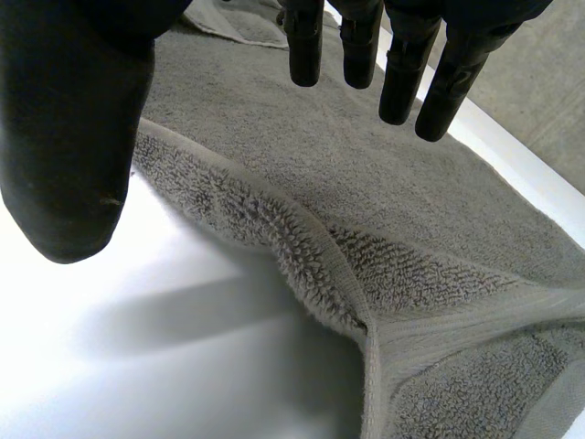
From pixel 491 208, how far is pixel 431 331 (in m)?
0.211

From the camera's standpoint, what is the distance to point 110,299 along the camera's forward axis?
14.4 centimetres

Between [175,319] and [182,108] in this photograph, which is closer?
[175,319]

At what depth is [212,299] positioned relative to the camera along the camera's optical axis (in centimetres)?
16.1

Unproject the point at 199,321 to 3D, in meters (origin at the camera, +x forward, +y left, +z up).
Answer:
(0.153, 0.038, -0.045)

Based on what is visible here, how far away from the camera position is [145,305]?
14.8 centimetres

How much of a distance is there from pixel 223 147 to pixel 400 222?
137mm

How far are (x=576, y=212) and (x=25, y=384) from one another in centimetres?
59.8

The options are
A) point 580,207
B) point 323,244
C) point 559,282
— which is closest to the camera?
point 323,244

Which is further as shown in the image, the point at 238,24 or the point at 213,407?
the point at 238,24

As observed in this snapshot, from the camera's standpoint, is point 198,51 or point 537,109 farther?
point 537,109

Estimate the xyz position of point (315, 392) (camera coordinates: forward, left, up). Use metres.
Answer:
(0.152, -0.011, -0.075)

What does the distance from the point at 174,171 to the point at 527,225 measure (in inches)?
13.74

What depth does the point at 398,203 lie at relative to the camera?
281mm

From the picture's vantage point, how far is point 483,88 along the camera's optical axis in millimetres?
682

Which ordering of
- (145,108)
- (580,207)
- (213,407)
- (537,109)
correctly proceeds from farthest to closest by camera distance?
(537,109)
(580,207)
(145,108)
(213,407)

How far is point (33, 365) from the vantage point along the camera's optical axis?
0.122m

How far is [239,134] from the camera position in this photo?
0.253 m

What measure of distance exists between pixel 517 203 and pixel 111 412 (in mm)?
418

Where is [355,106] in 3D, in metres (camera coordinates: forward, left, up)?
(0.375, -0.069, 0.115)

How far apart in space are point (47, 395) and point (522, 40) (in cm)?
79.2

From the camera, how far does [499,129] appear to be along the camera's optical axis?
638mm

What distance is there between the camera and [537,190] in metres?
0.472
